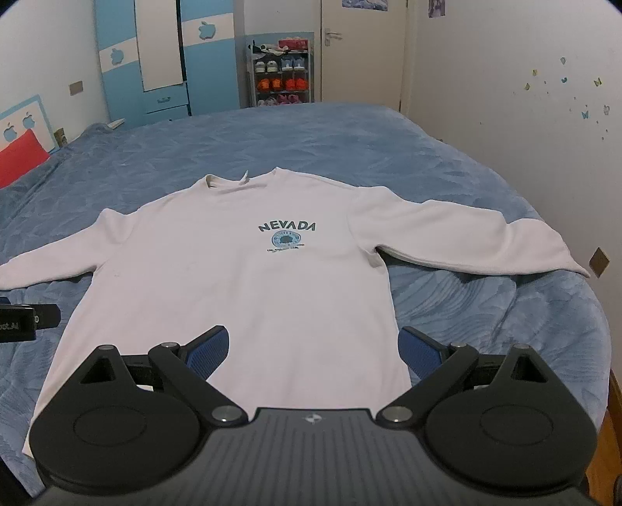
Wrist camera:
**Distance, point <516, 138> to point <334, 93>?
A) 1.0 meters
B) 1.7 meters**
B

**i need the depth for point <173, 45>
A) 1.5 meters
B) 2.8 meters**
A

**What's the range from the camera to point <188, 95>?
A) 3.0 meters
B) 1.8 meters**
B

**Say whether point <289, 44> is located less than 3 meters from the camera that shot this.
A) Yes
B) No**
A

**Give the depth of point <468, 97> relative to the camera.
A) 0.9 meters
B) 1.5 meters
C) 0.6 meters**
B

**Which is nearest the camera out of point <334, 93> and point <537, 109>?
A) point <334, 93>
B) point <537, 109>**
B

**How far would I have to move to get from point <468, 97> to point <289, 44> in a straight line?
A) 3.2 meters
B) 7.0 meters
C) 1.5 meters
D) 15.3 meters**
C

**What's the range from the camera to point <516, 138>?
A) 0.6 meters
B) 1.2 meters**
B

